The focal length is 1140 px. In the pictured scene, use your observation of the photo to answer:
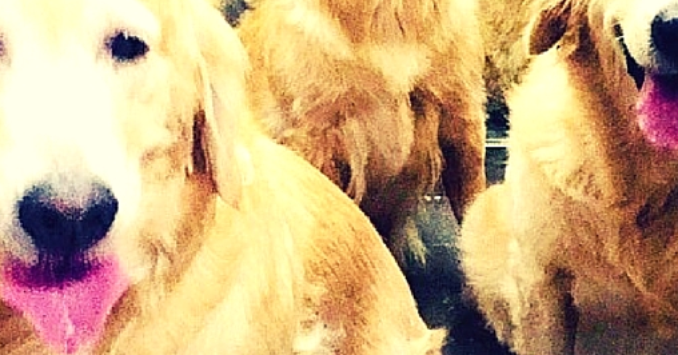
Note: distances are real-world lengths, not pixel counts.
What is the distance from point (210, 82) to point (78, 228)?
0.85 ft

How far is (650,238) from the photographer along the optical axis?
70.8 inches

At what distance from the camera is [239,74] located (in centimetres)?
128

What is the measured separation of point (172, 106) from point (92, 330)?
246 mm

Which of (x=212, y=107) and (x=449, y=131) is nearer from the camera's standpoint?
(x=212, y=107)

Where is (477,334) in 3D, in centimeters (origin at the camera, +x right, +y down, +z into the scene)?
(30, 34, 249)

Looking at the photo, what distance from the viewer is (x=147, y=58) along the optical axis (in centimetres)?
116

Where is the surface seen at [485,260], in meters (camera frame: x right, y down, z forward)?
(0.30, 0.17, 2.31)

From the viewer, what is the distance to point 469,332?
8.19 ft

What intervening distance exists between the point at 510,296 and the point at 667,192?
1.63 feet

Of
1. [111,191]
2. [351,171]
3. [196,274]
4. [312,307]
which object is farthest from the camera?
[351,171]

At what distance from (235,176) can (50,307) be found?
0.23 meters

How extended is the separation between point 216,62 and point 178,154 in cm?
12

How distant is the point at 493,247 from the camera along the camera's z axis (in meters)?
2.28

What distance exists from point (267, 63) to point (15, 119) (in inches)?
57.1

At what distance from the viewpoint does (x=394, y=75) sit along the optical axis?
7.91ft

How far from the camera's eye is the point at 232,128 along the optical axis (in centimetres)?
125

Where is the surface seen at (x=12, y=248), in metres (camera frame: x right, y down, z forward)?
(-0.30, 0.07, 1.09)

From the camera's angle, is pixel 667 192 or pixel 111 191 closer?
pixel 111 191

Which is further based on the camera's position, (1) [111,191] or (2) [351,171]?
(2) [351,171]

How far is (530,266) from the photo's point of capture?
1.97 meters

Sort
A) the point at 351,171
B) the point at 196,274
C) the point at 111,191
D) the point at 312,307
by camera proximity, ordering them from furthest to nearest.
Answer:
1. the point at 351,171
2. the point at 312,307
3. the point at 196,274
4. the point at 111,191

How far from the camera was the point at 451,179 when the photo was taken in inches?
105
